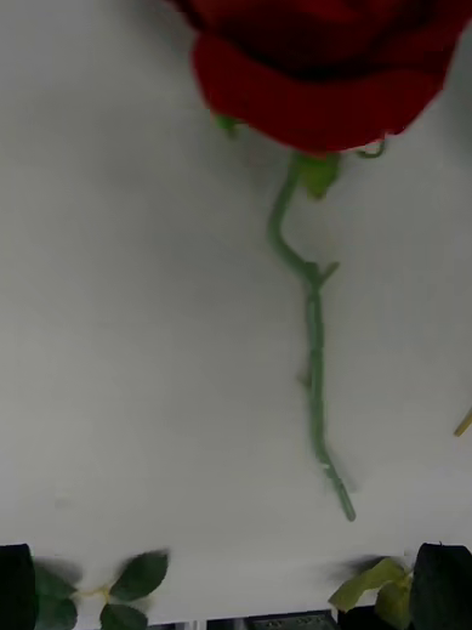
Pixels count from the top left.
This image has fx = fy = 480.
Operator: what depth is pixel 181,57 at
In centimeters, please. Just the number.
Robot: 13.4
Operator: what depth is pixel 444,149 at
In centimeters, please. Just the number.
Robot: 16.5
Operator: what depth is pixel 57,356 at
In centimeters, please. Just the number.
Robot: 18.5
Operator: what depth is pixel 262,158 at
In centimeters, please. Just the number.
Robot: 15.5
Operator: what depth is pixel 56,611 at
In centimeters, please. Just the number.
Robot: 28.8
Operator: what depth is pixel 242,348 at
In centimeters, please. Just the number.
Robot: 20.0
